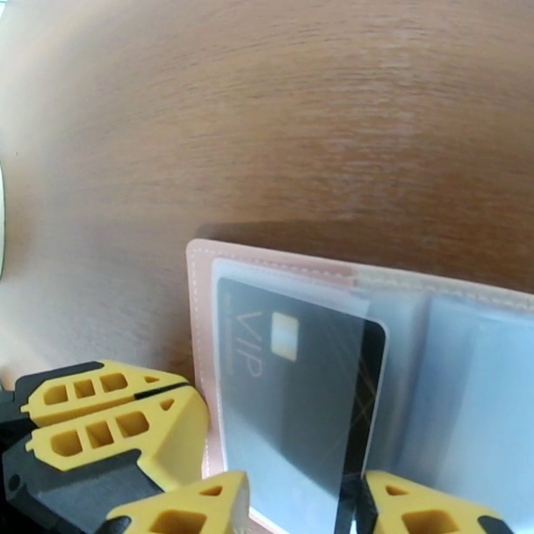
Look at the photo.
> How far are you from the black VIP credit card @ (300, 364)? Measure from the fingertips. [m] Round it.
Close to 0.03 m.
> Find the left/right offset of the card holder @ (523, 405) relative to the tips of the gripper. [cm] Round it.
From here, 5 cm to the right.
